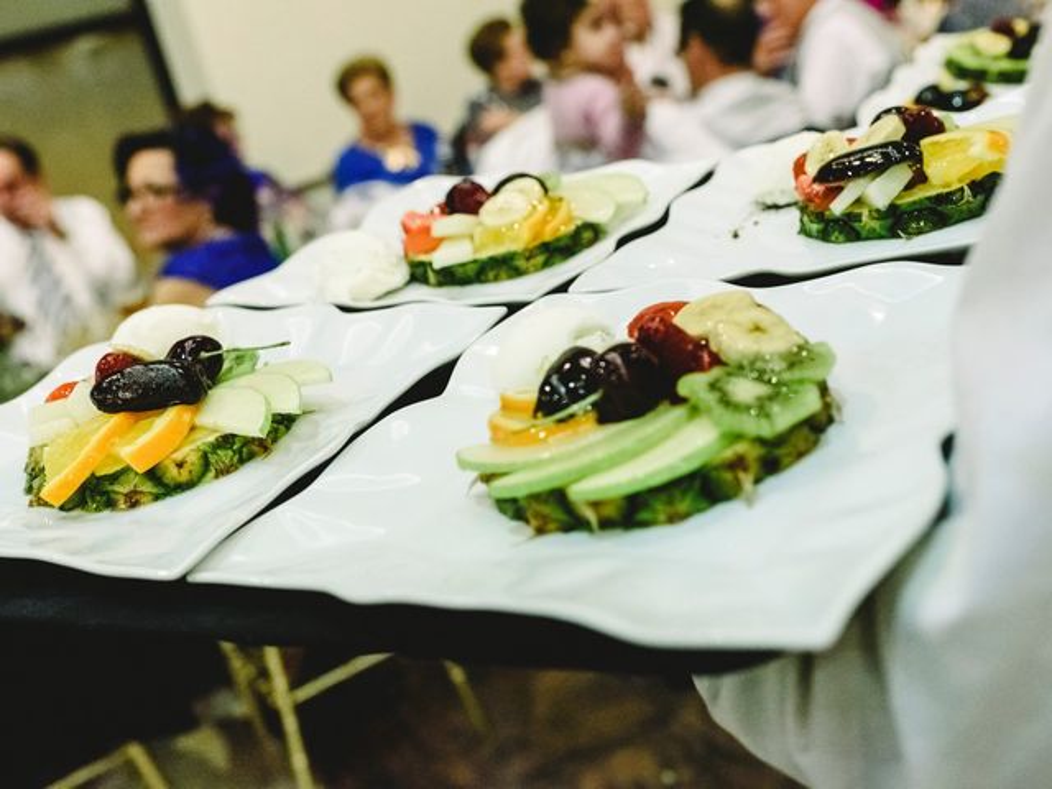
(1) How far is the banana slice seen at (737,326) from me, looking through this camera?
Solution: The distance from the camera to the banana slice seen at (737,326) is 0.515m.
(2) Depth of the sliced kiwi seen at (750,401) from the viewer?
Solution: The distance between the lens and the sliced kiwi seen at (750,401) is 0.479m.
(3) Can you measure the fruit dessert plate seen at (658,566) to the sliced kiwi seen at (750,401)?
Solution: The Euclidean distance from the fruit dessert plate seen at (658,566) to the sliced kiwi seen at (750,401) measures 0.067m.
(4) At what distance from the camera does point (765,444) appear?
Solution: The camera sees point (765,444) at a depth of 0.472m.
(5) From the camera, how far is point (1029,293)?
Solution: The depth at point (1029,293) is 0.401m.
